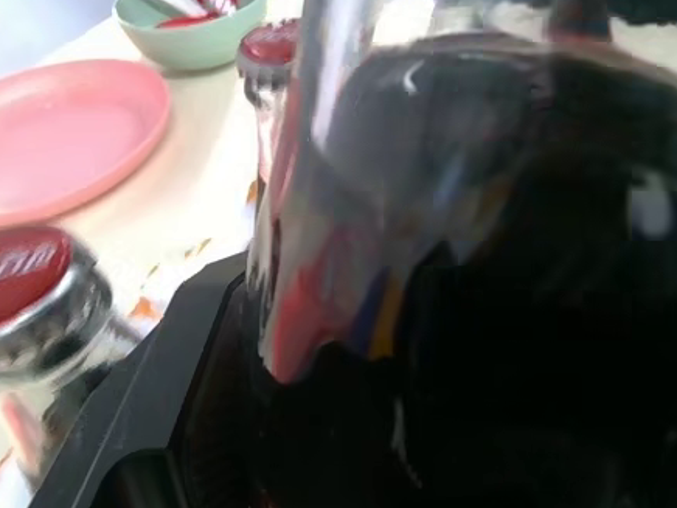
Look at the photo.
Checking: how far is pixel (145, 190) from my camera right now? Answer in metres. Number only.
0.417
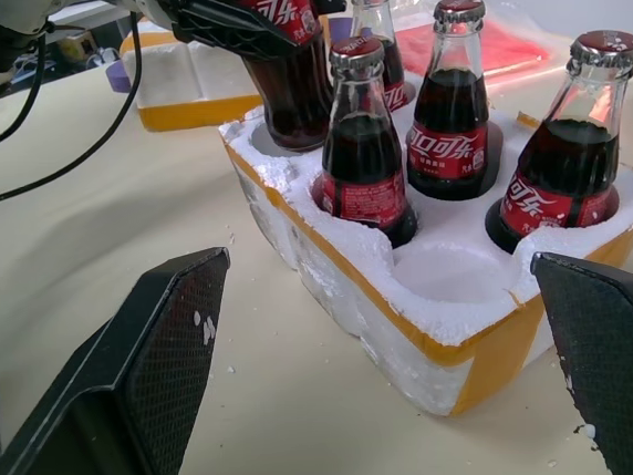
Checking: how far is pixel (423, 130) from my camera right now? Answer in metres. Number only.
0.262
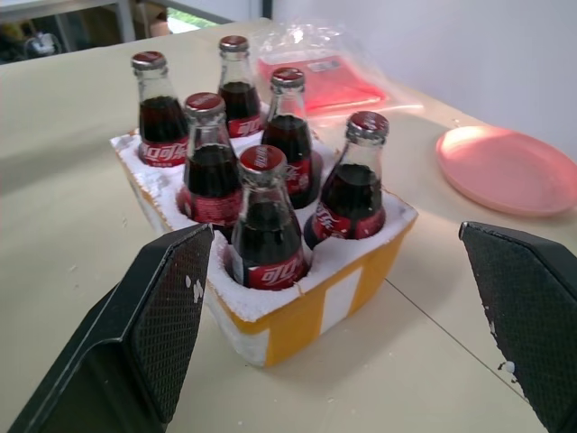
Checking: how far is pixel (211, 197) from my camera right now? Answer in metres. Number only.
0.261
